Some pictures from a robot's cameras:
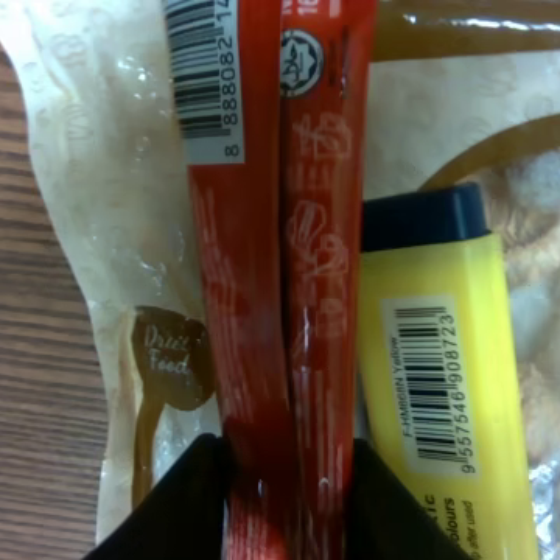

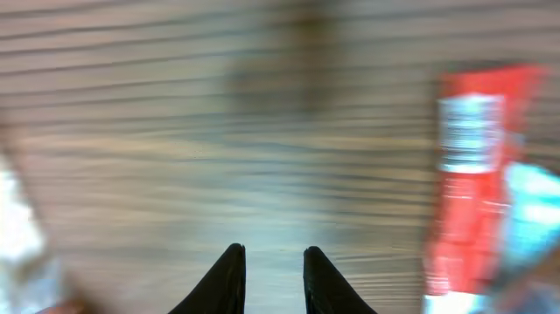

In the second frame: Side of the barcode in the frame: right.
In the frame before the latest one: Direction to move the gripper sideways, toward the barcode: right.
